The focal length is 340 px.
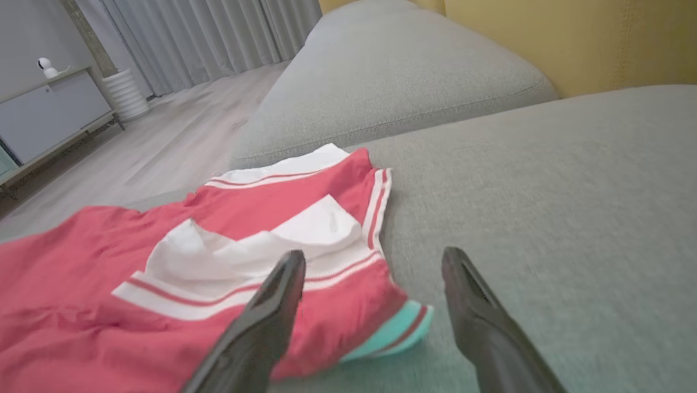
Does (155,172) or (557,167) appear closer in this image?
(557,167)

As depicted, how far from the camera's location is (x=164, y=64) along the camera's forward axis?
3.654 m

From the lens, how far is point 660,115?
0.886ft

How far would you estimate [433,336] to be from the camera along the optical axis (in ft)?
0.496

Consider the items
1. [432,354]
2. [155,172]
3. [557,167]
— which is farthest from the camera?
[155,172]

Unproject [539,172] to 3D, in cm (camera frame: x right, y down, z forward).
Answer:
(13.5, -1.7, 23.5)

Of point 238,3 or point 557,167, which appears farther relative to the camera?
point 238,3

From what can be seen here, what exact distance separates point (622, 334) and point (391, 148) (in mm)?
248

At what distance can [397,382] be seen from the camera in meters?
0.139

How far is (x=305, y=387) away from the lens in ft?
0.484

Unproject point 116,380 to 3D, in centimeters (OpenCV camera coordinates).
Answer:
(-11.3, 8.9, 16.1)

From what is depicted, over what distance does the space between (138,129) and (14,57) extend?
873 mm

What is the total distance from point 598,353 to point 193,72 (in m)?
4.153

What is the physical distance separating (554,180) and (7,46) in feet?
11.153

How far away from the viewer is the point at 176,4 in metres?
3.388

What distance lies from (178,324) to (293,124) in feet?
1.462

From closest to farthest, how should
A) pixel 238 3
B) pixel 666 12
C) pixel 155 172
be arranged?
pixel 666 12
pixel 155 172
pixel 238 3

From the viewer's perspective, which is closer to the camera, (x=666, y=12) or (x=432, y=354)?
(x=432, y=354)

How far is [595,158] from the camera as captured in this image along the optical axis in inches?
9.29

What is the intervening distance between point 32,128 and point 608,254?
2785 mm

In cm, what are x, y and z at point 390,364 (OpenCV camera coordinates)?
(1.9, 7.6, 14.6)

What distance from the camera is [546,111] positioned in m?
0.339

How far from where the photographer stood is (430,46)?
28.92 inches
